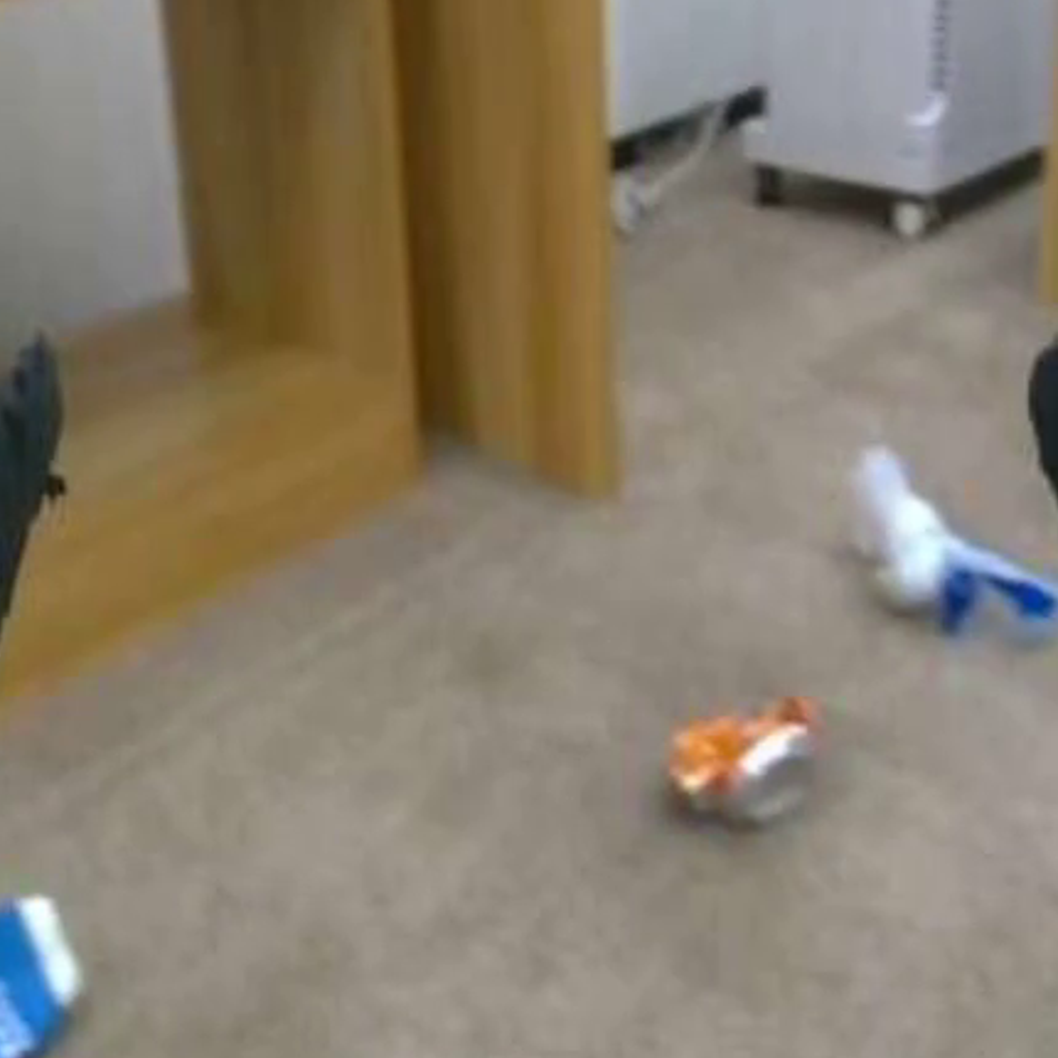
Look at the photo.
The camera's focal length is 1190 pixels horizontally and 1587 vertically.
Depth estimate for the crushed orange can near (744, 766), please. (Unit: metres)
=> 0.704 m.
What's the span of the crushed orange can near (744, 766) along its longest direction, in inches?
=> 3.2 in.
